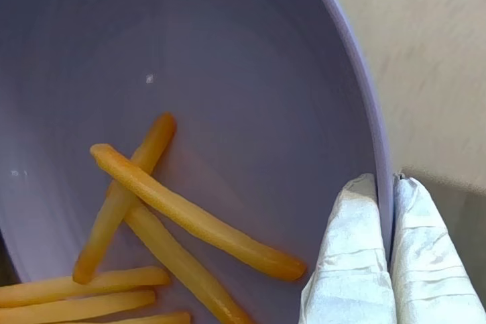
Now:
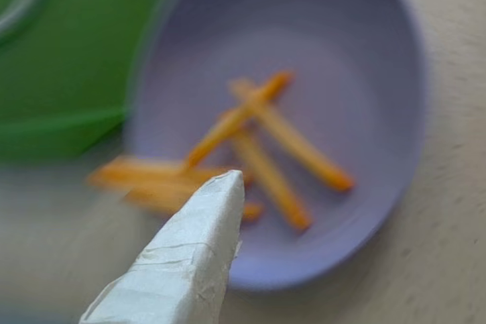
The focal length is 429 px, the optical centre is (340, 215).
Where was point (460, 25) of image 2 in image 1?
out of view
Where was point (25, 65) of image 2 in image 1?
out of view
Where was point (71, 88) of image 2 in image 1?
out of view
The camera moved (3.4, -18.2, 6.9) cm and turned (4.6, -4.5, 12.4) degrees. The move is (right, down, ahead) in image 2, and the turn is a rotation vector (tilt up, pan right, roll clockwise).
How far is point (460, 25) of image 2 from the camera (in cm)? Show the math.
In image 1: out of view, so can't triangulate
Depth ≈ 20.8 cm
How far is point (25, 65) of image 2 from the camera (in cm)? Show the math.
In image 1: out of view, so can't triangulate
Depth ≈ 35.4 cm
